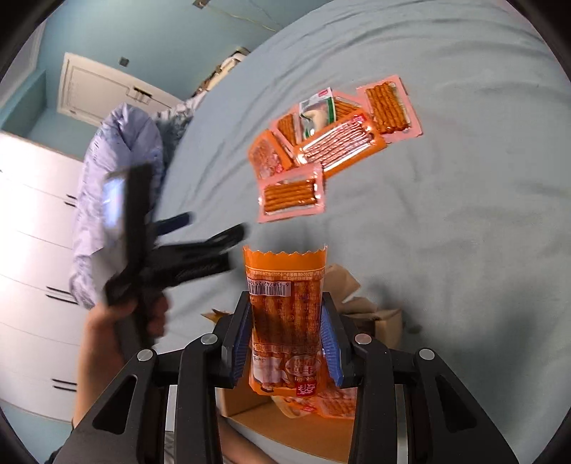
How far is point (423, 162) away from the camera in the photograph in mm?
125

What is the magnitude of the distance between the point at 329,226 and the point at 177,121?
90.9 centimetres

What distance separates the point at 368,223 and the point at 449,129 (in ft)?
0.321

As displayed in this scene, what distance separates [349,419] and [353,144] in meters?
0.209

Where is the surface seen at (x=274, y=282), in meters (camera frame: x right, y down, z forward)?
(-0.005, 0.019, 0.104)

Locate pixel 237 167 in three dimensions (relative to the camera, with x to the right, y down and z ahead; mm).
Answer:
(-63, -98, 285)

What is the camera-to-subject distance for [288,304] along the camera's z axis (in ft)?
0.342

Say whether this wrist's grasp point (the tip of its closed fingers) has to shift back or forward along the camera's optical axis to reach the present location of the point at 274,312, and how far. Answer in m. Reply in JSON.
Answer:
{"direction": "back", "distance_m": 0.024}

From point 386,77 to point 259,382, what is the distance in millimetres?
268

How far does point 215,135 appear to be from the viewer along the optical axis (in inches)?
15.21

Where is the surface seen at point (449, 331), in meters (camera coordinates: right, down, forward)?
(0.092, 0.051, 0.092)

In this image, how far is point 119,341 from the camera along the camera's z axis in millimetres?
124

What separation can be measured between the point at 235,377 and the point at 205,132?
0.506m

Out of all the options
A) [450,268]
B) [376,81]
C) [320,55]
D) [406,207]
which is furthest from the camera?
[320,55]

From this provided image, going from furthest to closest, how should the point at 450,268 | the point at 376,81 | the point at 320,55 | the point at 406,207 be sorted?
the point at 320,55 → the point at 376,81 → the point at 406,207 → the point at 450,268

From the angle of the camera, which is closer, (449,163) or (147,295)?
(449,163)

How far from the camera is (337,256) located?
0.512ft

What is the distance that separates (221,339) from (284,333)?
0.036m

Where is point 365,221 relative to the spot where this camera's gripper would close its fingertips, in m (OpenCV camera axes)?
(0.055, -0.050, 0.018)

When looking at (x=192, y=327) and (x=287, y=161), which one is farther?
(x=192, y=327)

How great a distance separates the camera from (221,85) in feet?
1.701

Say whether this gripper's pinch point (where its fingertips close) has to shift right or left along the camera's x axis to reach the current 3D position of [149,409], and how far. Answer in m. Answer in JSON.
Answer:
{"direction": "left", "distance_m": 0.042}

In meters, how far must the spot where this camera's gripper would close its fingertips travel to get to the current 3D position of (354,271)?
0.050

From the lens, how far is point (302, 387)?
0.102 metres

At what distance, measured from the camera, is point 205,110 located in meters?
0.534

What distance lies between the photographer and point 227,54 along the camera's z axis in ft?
3.965

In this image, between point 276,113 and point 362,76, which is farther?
point 276,113
